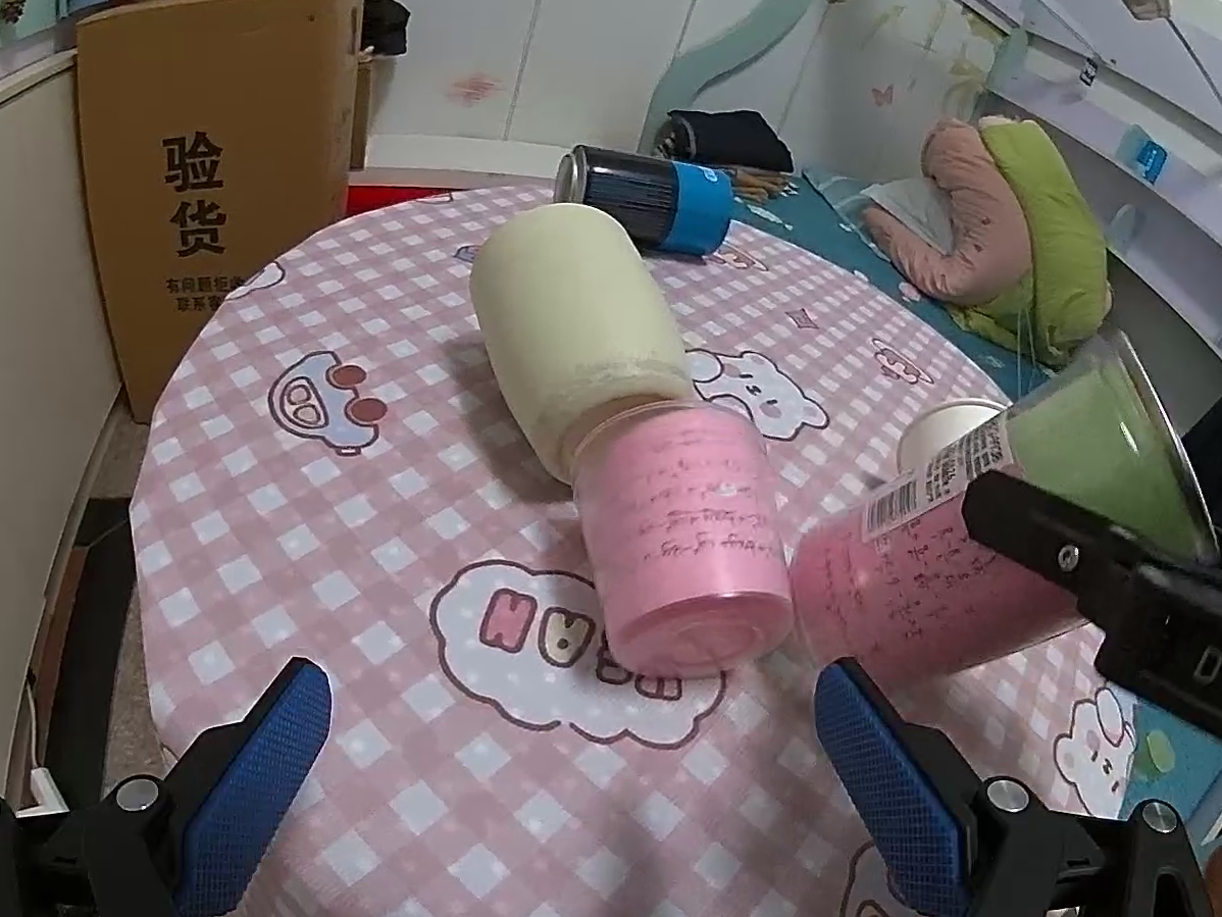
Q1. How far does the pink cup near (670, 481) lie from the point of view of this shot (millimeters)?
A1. In this image, the depth of the pink cup near (670, 481) is roughly 187 millimeters.

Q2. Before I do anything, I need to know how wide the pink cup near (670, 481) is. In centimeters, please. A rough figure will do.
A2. A grasp on the pink cup near (670, 481) requires a jaw opening of about 6 centimeters.

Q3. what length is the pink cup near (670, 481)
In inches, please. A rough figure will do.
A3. The object referred to as the pink cup near (670, 481) is roughly 3 inches long.

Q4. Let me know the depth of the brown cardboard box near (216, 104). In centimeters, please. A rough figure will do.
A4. The depth of the brown cardboard box near (216, 104) is 69 centimeters.

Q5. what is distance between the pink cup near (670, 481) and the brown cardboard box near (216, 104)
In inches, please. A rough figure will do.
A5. The pink cup near (670, 481) and the brown cardboard box near (216, 104) are 37 inches apart.

